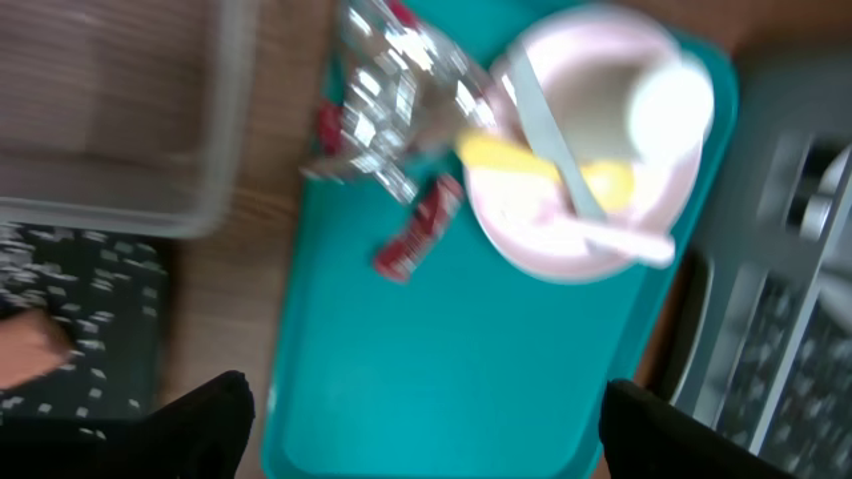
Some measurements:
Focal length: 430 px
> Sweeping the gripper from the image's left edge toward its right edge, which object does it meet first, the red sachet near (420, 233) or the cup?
the red sachet
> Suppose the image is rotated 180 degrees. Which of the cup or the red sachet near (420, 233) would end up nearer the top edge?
the red sachet
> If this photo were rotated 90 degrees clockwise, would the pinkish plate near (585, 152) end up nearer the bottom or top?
bottom
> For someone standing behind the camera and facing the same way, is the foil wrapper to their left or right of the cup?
left
